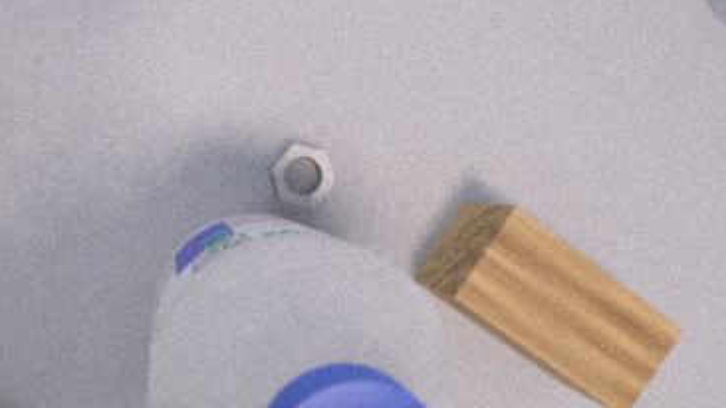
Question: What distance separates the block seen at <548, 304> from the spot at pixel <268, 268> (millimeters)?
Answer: 125 millimeters

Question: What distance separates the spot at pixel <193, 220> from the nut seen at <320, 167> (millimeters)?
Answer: 47 millimeters

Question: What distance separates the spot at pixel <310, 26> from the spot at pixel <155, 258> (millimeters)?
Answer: 95 millimeters

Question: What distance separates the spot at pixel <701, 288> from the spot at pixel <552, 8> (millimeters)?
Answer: 119 millimeters

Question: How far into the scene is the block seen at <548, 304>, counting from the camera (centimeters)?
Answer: 26.6 centimeters

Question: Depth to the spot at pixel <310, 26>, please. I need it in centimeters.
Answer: 29.1 centimeters

